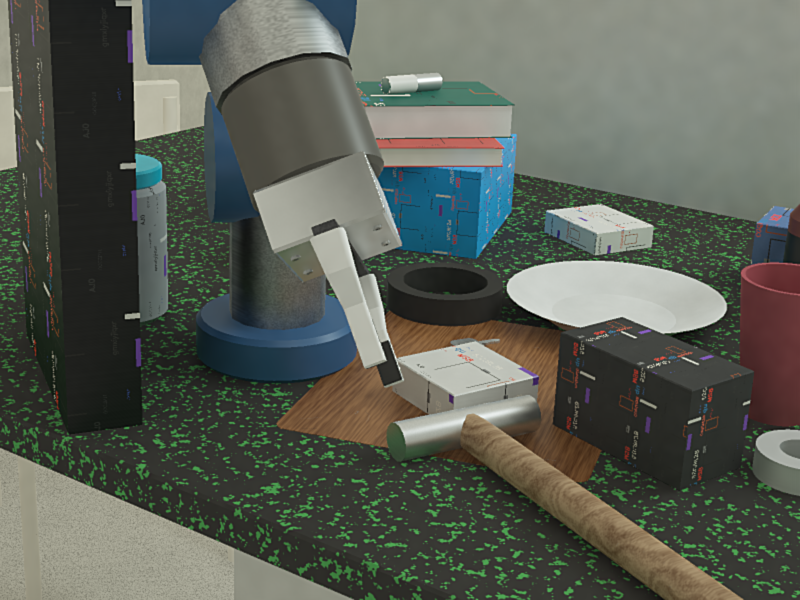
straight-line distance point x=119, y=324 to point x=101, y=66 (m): 0.18
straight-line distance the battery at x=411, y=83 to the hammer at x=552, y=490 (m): 0.65
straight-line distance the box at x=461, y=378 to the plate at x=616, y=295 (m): 0.31
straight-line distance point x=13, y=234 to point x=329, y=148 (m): 0.77
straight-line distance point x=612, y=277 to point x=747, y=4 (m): 0.40
